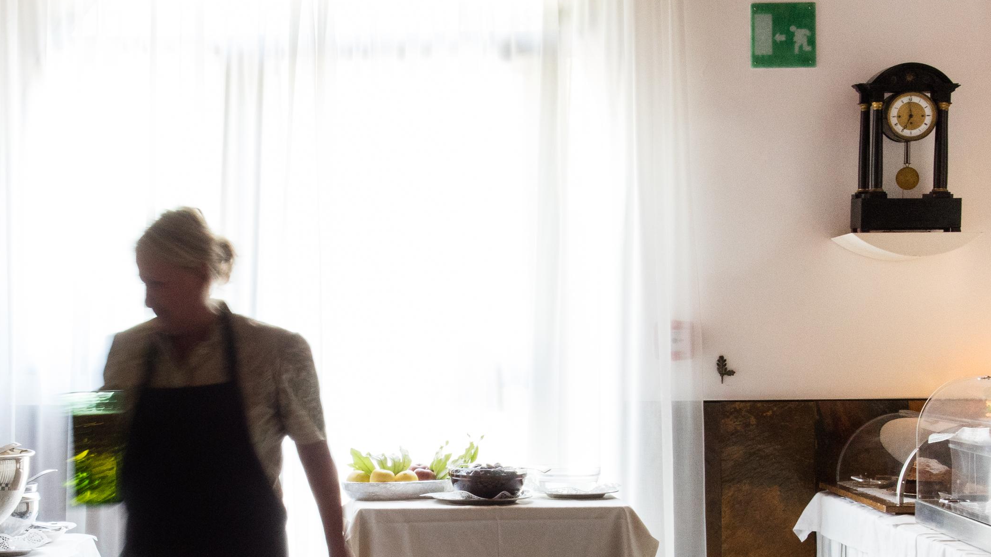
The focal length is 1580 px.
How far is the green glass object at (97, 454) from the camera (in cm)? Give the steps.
Edge pixels: (98, 390), (100, 505)
Actual span ≈ 24.0 cm
Span in the image = √((100 - 98)² + (505 - 390)²) = 115 px
Distance = focal length · actual span / span in the image = 1580 · 24.0 / 115 = 329.7 cm
